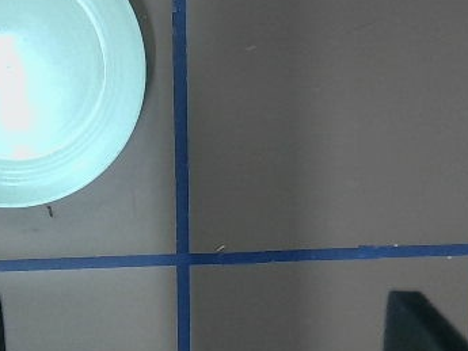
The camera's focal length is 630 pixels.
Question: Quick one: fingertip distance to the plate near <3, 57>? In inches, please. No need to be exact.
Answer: approx. 13 inches

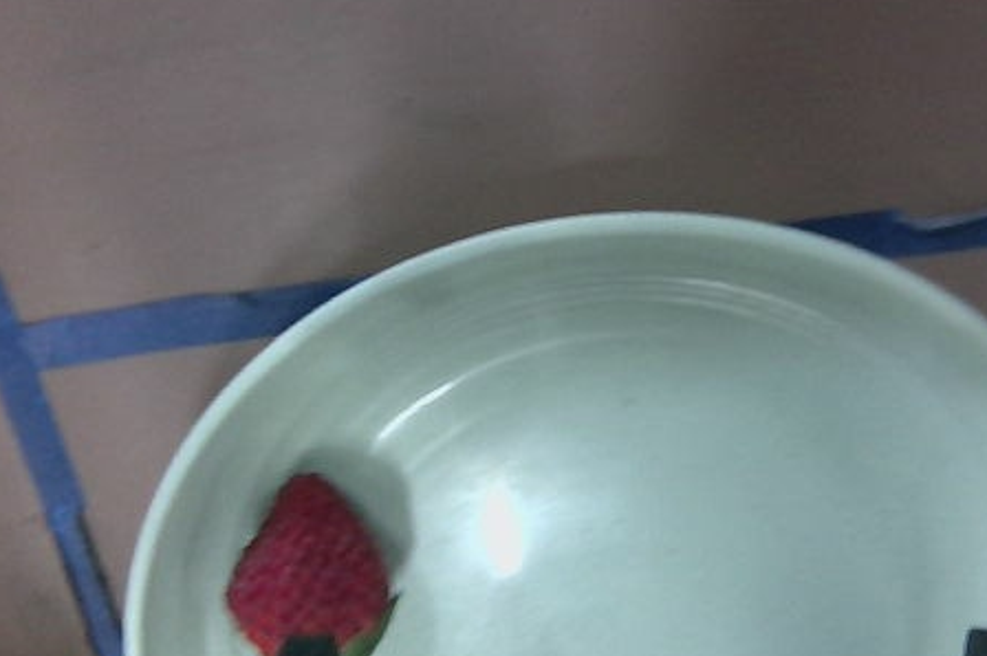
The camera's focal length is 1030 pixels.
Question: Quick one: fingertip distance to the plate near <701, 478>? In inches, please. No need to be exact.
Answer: approx. 2 inches

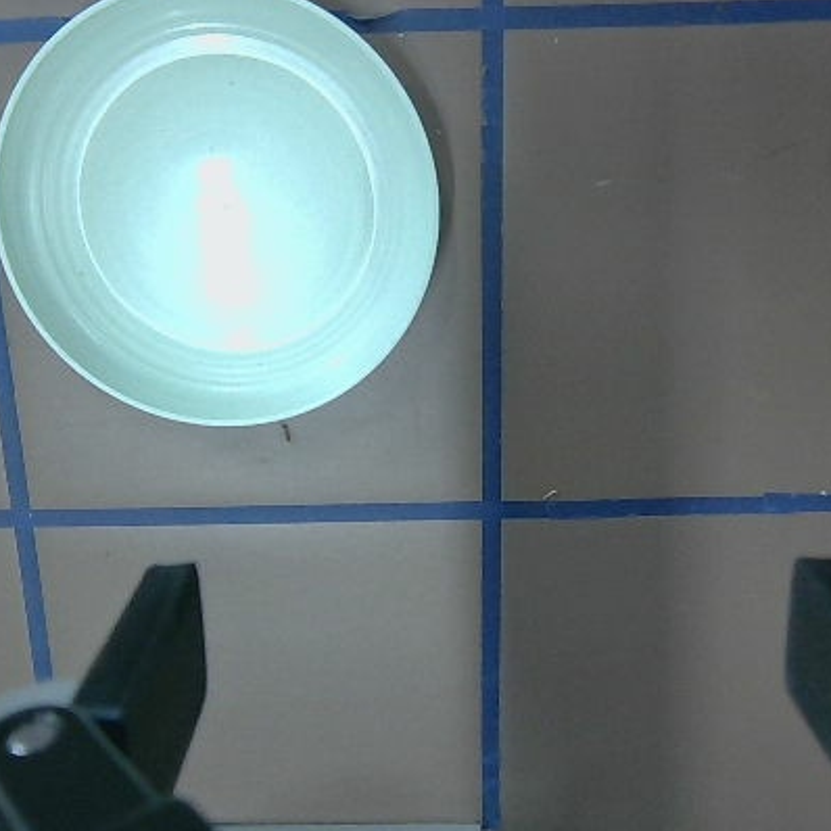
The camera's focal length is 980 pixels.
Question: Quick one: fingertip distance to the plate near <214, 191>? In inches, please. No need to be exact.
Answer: approx. 13 inches

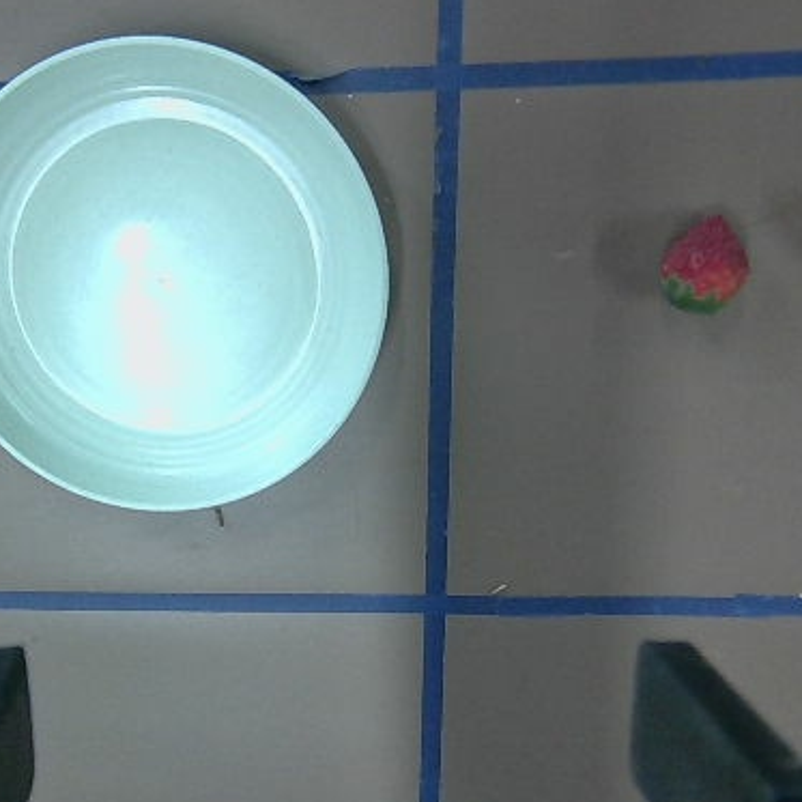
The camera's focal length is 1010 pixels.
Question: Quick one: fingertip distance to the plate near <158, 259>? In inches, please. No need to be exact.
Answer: approx. 12 inches

